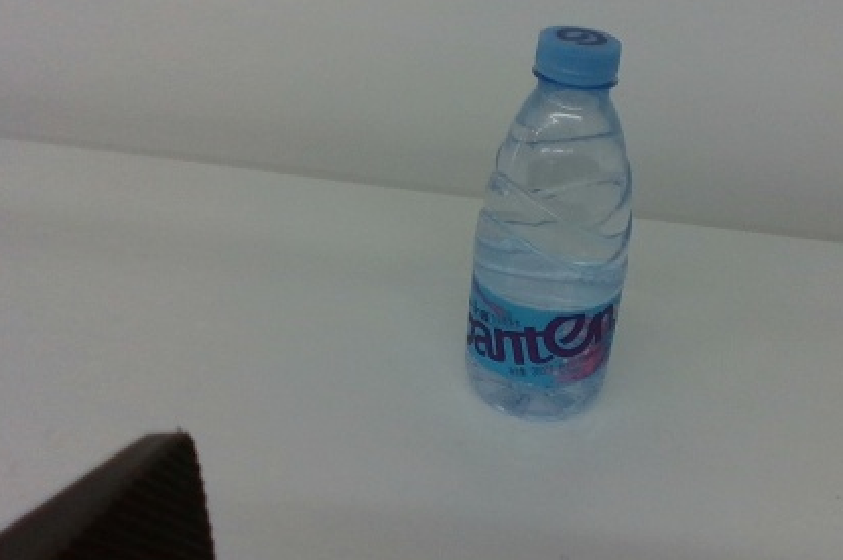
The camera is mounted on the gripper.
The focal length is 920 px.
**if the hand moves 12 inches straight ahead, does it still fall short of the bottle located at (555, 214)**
no

